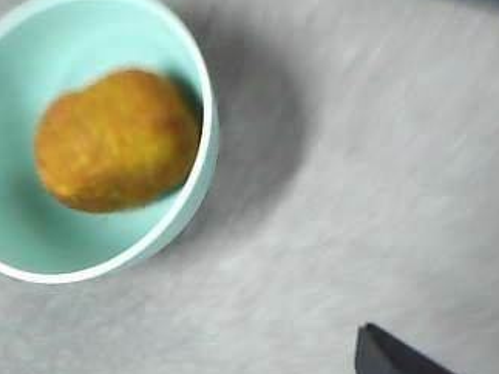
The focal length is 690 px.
### For alignment with the bowl located at x=78, y=33, what lateral step should the arm take? Tell me briefly.
1.4 inches to the left, roughly.

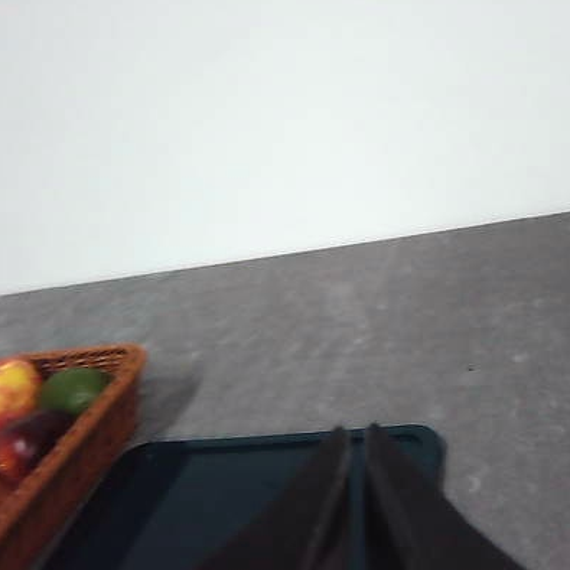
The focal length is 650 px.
### For alignment with the dark tray located at x=171, y=502, what lateral step should the arm take? Tell me briefly.
5.3 inches to the left, roughly.

